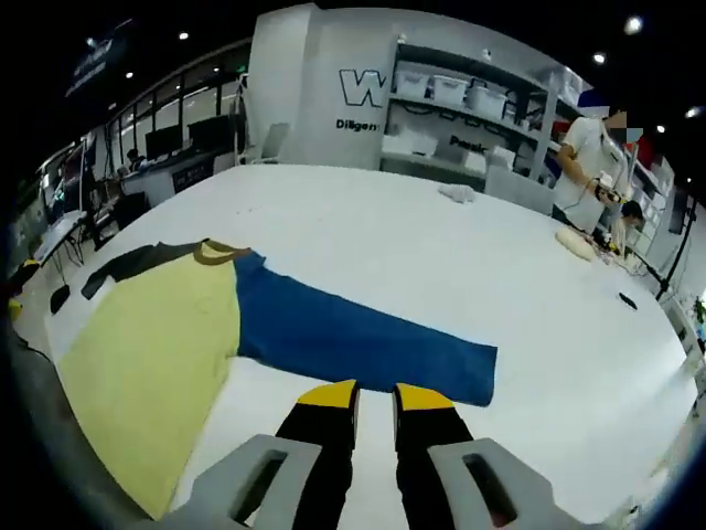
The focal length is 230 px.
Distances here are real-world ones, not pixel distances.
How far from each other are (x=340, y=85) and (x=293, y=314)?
8.857 feet

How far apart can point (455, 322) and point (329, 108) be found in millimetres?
2700

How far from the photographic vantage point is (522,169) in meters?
1.990

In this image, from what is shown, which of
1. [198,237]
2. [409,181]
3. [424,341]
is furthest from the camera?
[409,181]

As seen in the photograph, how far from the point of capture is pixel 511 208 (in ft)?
2.762

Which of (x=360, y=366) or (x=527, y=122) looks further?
(x=527, y=122)

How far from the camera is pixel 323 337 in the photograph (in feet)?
0.873

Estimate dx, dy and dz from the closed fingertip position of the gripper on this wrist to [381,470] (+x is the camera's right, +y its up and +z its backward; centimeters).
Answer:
(0.2, -11.6, -2.6)

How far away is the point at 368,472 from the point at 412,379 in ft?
0.366

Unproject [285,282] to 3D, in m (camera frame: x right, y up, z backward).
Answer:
(-0.119, -0.008, -0.330)

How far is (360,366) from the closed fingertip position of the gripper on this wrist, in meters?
0.122

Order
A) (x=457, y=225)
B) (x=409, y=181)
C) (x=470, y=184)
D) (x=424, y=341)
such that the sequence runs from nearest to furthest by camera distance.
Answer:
(x=424, y=341)
(x=457, y=225)
(x=409, y=181)
(x=470, y=184)

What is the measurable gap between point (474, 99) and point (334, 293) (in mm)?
2086

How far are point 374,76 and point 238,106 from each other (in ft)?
4.953

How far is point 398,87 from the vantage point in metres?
1.485

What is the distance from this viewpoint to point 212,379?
0.194 metres

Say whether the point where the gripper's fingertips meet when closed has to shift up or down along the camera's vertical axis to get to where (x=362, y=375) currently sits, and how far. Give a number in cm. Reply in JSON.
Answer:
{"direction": "down", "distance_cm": 4.9}

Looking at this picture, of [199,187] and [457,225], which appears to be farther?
[199,187]

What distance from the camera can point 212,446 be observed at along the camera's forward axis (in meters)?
0.141

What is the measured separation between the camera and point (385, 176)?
2.954 ft

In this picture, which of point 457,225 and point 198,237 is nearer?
point 198,237

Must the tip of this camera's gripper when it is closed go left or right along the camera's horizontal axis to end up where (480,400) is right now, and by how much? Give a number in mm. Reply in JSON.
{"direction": "right", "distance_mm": 116}

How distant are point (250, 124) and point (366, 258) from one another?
2627 mm

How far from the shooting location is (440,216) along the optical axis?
611mm

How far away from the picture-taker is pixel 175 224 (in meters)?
0.465

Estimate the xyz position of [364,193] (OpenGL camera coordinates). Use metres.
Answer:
(-0.005, 0.257, -0.689)

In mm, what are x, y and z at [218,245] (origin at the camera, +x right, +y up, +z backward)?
(-283, 60, -382)
